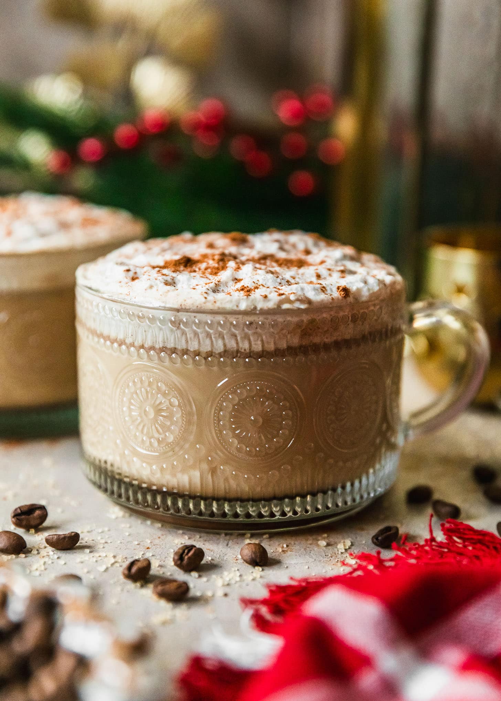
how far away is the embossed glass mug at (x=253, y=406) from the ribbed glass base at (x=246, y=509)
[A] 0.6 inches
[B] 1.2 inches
B
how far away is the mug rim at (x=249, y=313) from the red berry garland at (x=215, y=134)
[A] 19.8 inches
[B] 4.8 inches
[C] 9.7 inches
C
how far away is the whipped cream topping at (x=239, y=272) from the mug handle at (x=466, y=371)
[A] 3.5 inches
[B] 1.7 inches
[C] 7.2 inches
A
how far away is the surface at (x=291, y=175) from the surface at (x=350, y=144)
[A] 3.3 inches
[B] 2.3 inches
B
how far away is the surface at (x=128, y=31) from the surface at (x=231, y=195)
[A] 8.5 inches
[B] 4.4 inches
B
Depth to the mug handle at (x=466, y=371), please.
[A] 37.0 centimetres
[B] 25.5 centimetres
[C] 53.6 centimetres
A
